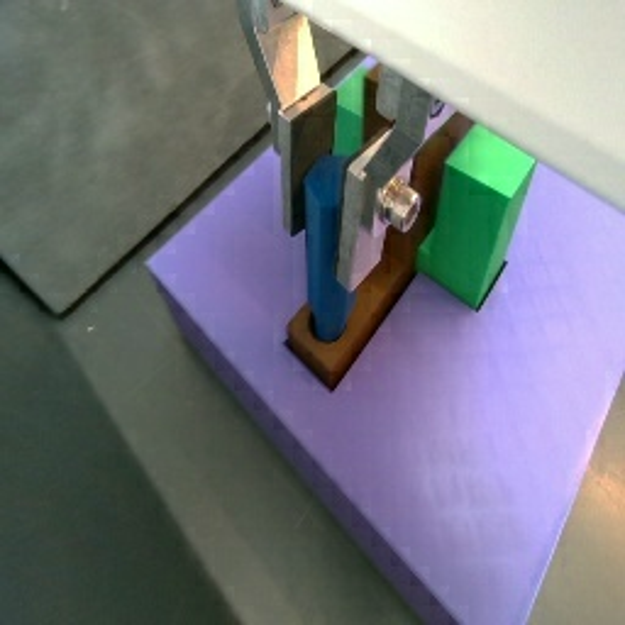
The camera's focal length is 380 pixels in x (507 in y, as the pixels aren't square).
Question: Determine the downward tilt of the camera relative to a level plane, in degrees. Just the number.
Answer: 52

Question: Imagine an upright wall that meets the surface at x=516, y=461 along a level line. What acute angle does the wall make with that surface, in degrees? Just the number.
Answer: 89

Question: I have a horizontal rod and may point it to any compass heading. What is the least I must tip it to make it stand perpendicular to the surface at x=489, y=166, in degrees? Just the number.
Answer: 88

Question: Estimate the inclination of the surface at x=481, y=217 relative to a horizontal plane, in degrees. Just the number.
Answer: 88

